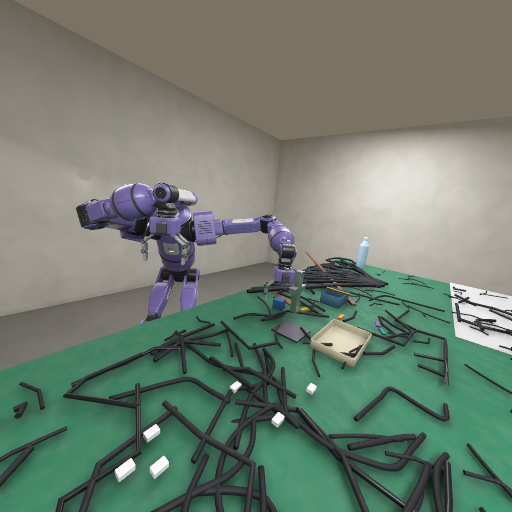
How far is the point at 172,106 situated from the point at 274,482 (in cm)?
356.6

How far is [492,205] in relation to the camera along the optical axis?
9.666 feet

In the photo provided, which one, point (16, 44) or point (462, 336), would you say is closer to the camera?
point (462, 336)

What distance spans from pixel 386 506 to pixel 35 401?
75.6 centimetres

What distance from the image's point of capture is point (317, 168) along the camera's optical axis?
14.233 ft

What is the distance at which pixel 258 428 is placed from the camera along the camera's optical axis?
0.522 m

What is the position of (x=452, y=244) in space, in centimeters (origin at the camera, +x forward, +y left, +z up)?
(323.1, -276.3, 16.2)

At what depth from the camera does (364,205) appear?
12.772 feet

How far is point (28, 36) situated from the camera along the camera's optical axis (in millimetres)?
1893

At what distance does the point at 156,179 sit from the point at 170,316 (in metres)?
2.515

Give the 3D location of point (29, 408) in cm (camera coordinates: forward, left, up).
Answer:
(51.2, 50.4, -34.0)

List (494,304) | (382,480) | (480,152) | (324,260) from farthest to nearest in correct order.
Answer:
(324,260)
(480,152)
(494,304)
(382,480)

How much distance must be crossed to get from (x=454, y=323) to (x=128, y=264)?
10.377ft

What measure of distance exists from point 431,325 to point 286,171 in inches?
164.69

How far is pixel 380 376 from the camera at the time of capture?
2.416 ft

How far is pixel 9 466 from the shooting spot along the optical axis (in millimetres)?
390

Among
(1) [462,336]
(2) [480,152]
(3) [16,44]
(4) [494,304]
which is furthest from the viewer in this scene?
(2) [480,152]

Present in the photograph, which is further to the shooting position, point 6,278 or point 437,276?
point 437,276

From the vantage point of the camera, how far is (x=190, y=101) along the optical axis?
307.8cm

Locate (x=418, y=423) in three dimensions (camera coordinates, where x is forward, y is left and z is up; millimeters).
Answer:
(579, -410, -422)

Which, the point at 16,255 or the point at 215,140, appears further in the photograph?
the point at 215,140

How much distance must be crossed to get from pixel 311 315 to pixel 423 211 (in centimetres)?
334.2

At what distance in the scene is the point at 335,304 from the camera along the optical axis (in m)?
1.226
